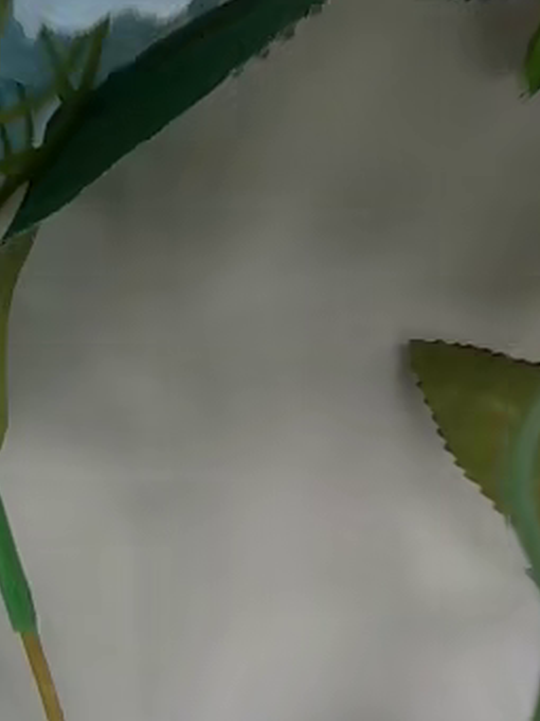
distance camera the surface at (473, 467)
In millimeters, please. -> 151
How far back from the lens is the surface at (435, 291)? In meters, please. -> 0.154
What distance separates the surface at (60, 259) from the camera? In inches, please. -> 6.6
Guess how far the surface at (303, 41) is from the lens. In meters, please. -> 0.157
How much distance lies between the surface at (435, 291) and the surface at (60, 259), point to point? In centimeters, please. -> 7.5
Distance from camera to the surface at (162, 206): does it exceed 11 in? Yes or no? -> No.
